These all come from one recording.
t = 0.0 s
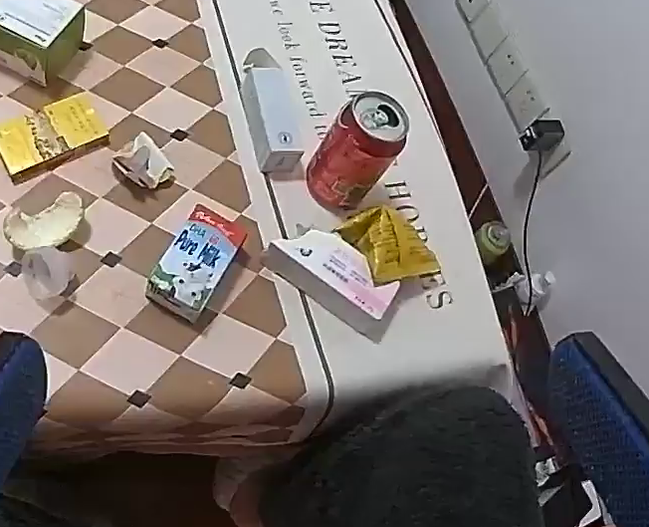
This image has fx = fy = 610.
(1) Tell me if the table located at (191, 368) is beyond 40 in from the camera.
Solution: no
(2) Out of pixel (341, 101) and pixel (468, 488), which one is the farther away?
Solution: pixel (341, 101)
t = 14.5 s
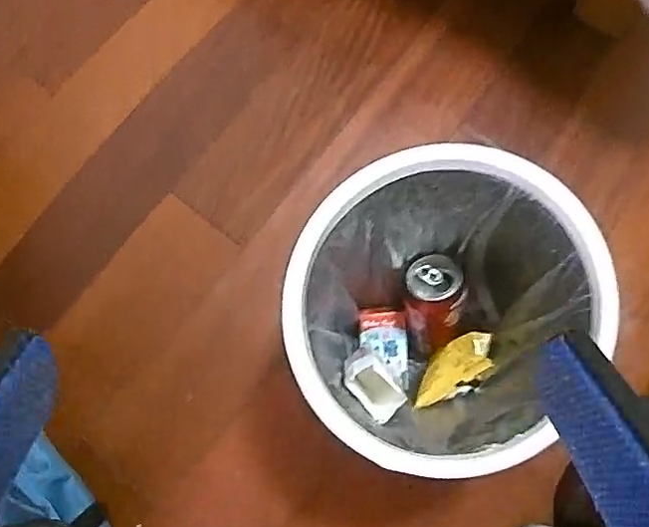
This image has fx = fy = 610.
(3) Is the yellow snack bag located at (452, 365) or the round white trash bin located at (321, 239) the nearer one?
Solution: round white trash bin
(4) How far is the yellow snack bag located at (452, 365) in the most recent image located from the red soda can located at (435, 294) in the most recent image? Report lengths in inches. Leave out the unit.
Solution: 3.0
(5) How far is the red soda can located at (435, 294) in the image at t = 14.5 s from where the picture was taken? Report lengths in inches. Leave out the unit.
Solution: 23.8
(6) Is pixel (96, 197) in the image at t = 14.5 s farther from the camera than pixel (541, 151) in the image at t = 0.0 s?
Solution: no
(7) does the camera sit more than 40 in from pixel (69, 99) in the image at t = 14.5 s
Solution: no
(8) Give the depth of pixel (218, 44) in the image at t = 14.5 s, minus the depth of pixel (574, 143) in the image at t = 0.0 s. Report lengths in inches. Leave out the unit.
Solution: -6.9
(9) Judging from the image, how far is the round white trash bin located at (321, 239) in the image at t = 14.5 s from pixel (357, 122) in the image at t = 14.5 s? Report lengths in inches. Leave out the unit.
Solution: 14.3
